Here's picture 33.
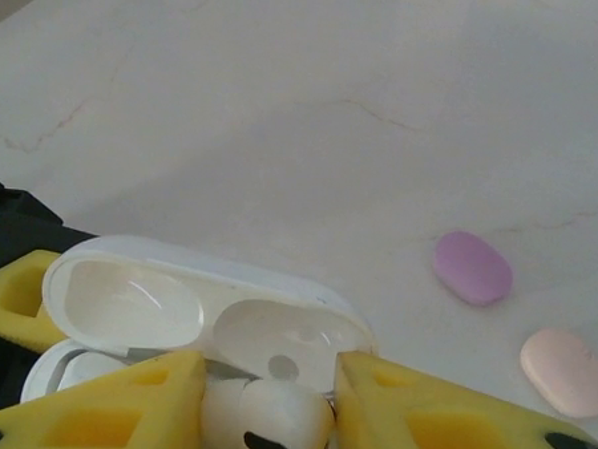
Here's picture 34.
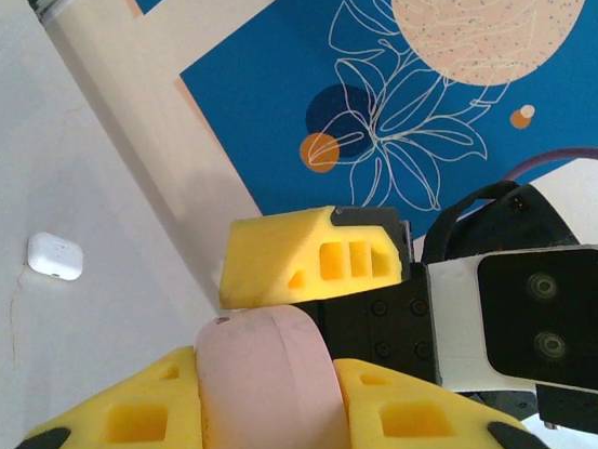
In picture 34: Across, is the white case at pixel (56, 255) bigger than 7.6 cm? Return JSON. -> {"result": false}
